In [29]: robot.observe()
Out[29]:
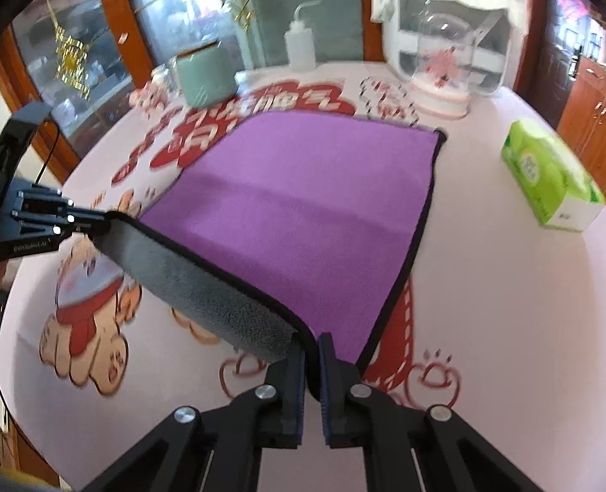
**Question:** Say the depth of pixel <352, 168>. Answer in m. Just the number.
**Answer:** 0.269

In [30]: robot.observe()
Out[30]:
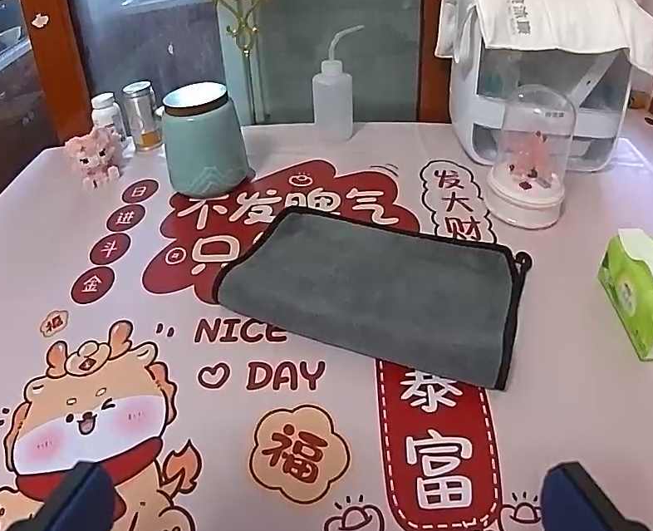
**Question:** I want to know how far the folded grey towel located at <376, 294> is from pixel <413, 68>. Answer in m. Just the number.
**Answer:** 0.510

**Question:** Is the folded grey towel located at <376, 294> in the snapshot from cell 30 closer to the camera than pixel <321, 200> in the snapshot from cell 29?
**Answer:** No.

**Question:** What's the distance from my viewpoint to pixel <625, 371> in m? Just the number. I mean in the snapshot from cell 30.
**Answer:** 0.437

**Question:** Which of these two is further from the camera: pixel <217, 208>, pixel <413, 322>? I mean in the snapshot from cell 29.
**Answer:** pixel <217, 208>

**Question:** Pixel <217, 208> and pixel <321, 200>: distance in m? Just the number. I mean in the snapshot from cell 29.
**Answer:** 0.108

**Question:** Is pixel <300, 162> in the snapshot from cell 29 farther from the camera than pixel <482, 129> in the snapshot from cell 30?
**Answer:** No.

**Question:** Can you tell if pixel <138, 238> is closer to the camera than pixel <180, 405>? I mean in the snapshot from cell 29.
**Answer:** No.

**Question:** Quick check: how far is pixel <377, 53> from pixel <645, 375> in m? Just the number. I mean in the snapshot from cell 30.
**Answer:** 0.661

